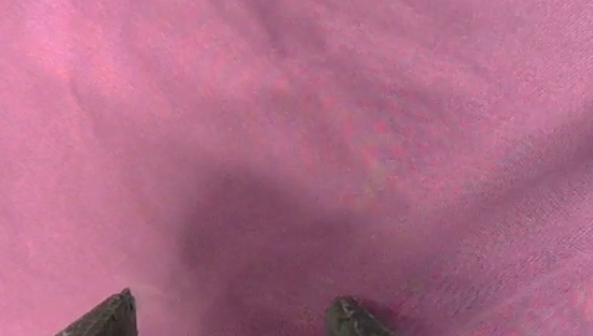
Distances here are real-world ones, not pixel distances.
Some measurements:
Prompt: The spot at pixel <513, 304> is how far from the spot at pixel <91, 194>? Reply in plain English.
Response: 115 millimetres

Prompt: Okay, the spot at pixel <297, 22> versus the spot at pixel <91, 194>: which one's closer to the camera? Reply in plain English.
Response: The spot at pixel <297, 22>.

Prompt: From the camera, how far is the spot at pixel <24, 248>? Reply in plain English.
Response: Its depth is about 184 millimetres.

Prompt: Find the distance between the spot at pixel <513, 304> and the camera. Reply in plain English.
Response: 155 millimetres or so.

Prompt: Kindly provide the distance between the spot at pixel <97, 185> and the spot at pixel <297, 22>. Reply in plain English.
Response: Somewhere around 71 millimetres.

